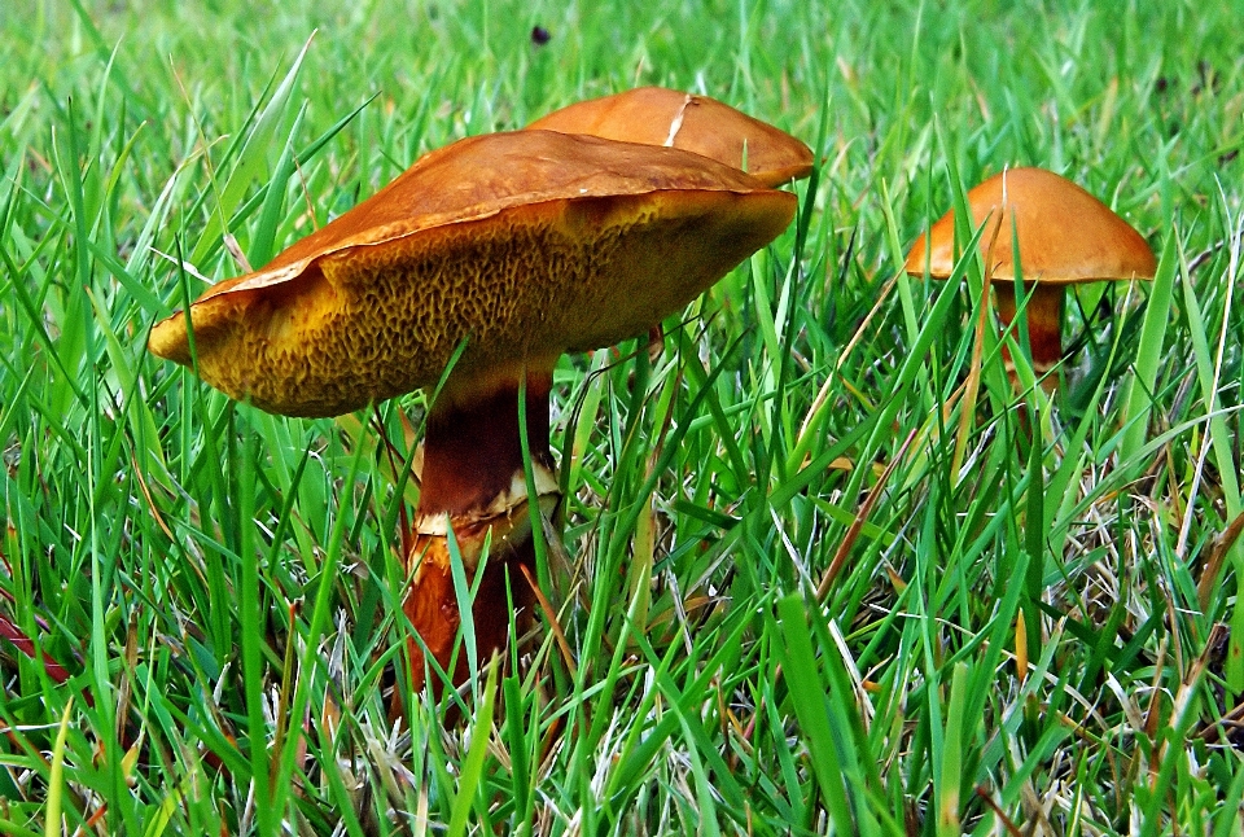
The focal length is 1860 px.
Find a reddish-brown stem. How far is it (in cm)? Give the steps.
Location: (476, 513)
Opposite edges: (437, 689), (499, 386)
Size in pixels = √((499 − 437)² + (689 − 386)²) = 309 px
Actual size ≈ 5.2 cm
Depth = focal length × actual size / size in pixels = 1860 × 5.2 / 309 = 31.3 cm
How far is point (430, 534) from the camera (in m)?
0.316
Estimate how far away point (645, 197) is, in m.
0.262
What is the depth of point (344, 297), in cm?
26.7
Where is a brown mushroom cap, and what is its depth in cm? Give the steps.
Location: (476, 271)
Opposite edges: (160, 354), (787, 193)
Size in pixels = √((787 − 160)² + (354 − 193)²) = 647 px
Actual size ≈ 9.5 cm
Depth = focal length × actual size / size in pixels = 1860 × 9.5 / 647 = 27.3 cm
